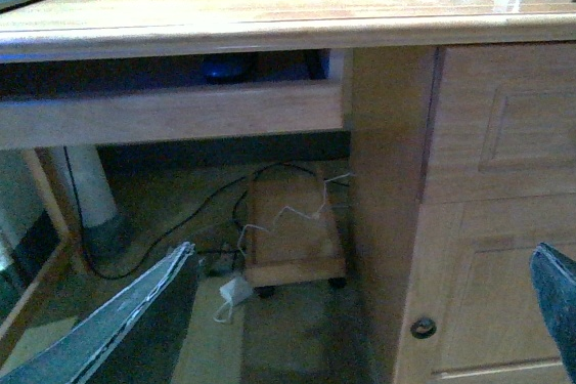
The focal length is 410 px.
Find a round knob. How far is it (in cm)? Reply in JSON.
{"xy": [423, 329], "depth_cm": 64.0}
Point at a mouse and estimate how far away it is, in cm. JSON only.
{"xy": [225, 68], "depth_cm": 39.0}
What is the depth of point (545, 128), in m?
0.459
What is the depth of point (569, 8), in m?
0.418
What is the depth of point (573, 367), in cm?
8.7
